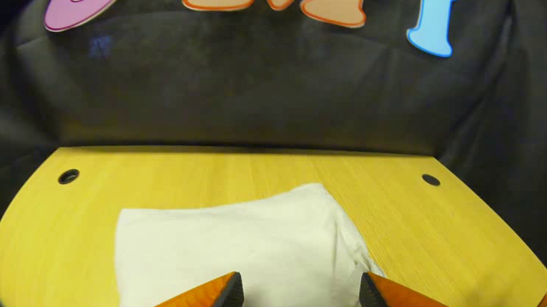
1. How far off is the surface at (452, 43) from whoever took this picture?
38.6 centimetres.
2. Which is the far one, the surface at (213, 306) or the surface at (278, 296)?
The surface at (278, 296).
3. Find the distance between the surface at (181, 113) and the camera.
42.1 centimetres.
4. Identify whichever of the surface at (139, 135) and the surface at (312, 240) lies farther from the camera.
The surface at (139, 135).
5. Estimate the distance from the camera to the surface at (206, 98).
41.1 centimetres.
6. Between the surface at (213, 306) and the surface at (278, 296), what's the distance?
11.1 centimetres.
